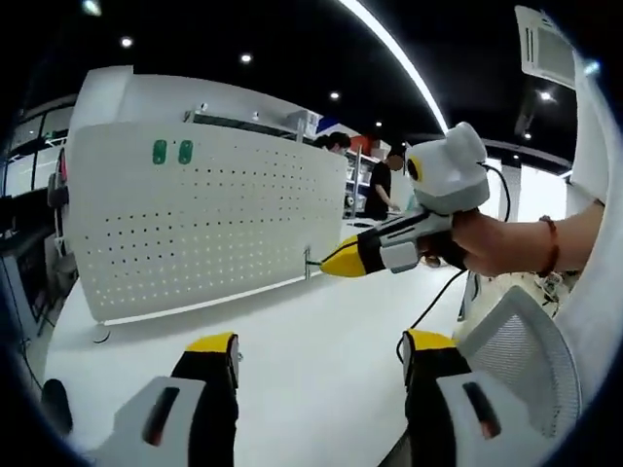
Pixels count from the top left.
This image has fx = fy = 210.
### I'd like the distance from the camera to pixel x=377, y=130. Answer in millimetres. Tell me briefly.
Relative to the camera, pixel x=377, y=130 sits at a depth of 4492 millimetres.

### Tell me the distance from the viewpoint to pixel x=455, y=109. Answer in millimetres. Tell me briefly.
Relative to the camera, pixel x=455, y=109 sits at a depth of 2632 millimetres.

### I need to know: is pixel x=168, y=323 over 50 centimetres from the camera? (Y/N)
N

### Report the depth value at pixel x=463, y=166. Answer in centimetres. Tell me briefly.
Looking through the camera, pixel x=463, y=166 is about 12.7 centimetres away.

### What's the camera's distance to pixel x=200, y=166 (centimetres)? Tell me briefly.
The z-distance from the camera to pixel x=200, y=166 is 32.1 centimetres.

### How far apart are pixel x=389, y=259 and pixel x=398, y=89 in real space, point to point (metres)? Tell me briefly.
The actual distance between pixel x=389, y=259 and pixel x=398, y=89 is close to 3.777 metres.

